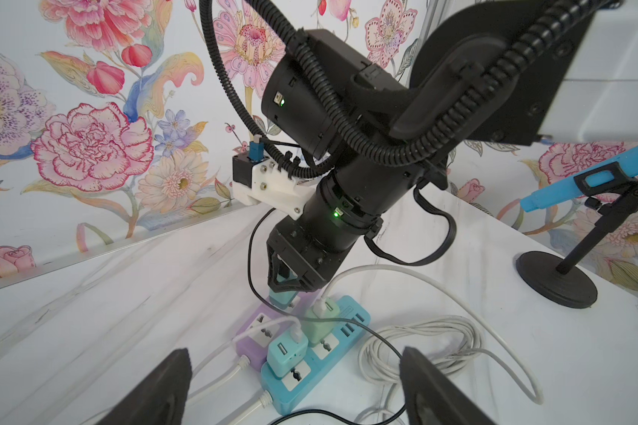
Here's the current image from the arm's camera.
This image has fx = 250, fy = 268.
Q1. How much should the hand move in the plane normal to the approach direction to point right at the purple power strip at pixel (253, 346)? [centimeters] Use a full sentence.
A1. Move the gripper 5.2 cm to the left and 17.7 cm down.

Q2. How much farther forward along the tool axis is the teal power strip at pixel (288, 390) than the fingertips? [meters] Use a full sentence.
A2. The forward distance from the fingertips along the tool axis to the teal power strip at pixel (288, 390) is 0.104 m.

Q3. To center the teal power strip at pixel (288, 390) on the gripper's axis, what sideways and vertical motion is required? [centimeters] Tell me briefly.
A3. Move 0.8 cm to the left and 18.7 cm down.

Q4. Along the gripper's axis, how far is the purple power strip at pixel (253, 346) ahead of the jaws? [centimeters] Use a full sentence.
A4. Along the gripper's pointing direction, the purple power strip at pixel (253, 346) lies ahead of the fingertips by 14.7 cm.

